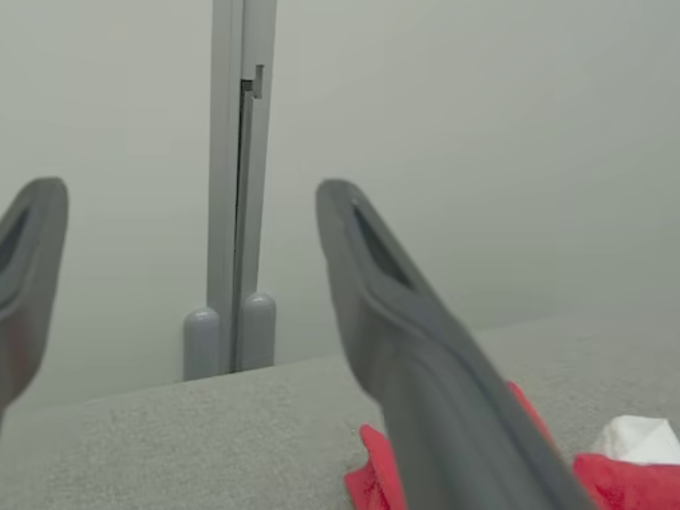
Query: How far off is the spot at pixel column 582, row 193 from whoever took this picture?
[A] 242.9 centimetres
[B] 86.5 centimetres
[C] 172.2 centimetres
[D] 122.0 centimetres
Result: B
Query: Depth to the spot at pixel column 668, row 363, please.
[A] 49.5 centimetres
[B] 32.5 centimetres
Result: A
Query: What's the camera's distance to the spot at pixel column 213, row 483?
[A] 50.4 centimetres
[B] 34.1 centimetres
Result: B
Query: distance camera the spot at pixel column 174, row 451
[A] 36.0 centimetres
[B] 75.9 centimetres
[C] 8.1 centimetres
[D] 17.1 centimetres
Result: A
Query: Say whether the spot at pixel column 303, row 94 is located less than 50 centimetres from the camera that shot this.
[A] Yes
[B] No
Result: B
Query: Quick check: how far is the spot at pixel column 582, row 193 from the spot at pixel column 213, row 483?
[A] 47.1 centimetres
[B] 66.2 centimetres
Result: B
